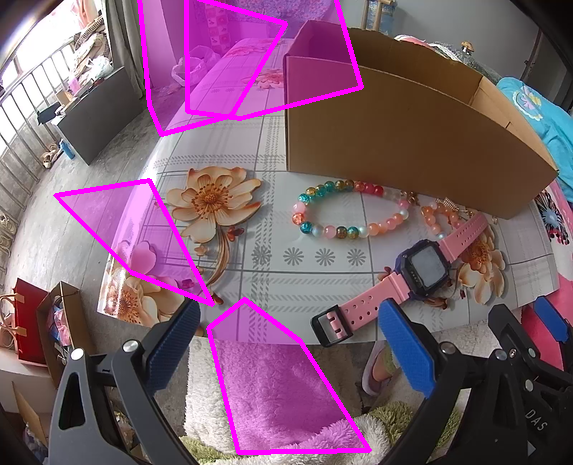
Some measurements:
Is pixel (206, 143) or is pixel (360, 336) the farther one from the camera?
pixel (206, 143)

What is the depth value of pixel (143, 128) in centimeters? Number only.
98.3

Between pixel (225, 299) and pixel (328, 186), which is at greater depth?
pixel (328, 186)

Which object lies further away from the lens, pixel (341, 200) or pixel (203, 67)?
pixel (203, 67)

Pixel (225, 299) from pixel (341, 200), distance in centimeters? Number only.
12.6

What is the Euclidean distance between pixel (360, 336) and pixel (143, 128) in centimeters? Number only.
144.2

